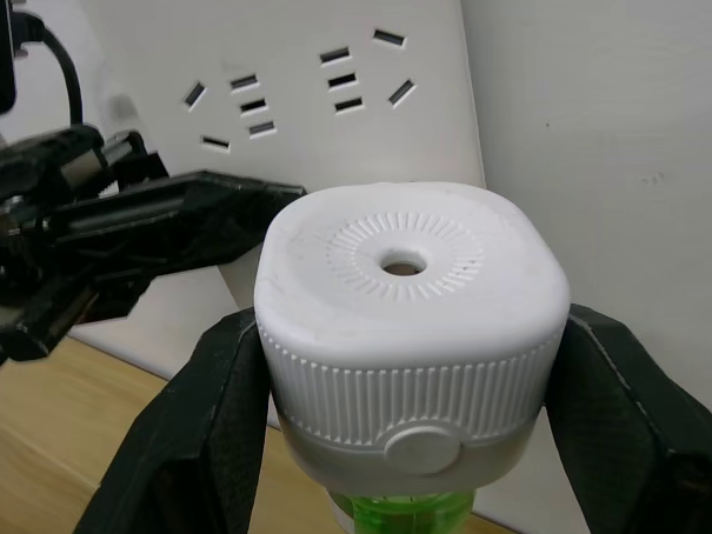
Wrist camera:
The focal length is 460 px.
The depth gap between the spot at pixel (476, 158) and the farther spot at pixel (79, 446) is twenty-six centimetres.
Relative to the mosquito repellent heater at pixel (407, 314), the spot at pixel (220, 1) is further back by four centimetres.
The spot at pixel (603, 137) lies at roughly thirteen centimetres from the camera.
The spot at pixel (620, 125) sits thirteen centimetres from the camera.
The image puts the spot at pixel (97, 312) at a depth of sixteen centimetres.
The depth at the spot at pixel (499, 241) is nine centimetres.
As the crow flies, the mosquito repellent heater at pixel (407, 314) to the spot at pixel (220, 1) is ten centimetres.
